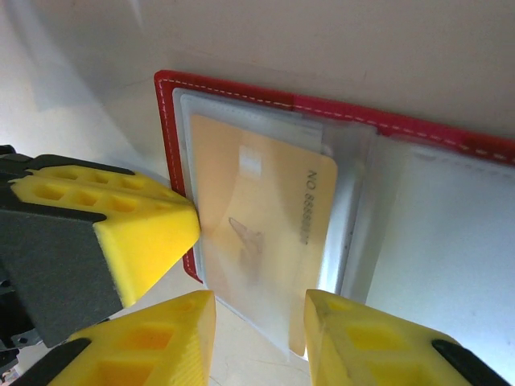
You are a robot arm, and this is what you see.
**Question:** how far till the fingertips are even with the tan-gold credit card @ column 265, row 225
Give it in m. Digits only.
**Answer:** 0.021

